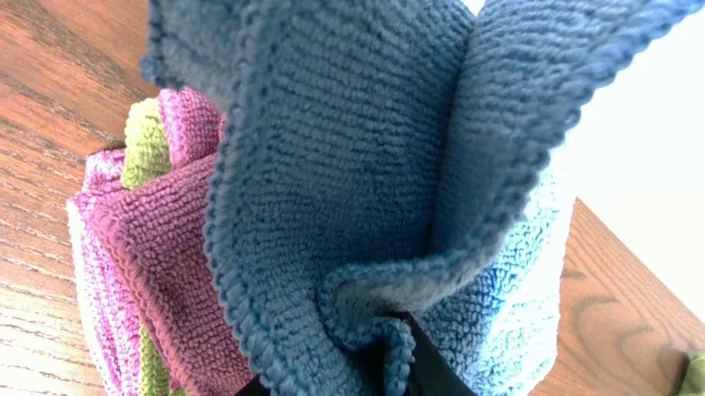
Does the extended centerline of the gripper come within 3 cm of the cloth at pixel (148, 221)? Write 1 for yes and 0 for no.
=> 0
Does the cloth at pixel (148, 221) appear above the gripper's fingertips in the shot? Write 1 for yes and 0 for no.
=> 1.
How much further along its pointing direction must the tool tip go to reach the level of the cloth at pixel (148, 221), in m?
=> Around 0.010 m forward.
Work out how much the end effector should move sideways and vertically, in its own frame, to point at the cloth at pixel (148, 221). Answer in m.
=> You'd move 0.053 m left and 0.026 m up.
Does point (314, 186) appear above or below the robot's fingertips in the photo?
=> In the photo, point (314, 186) is above the robot's fingertips.
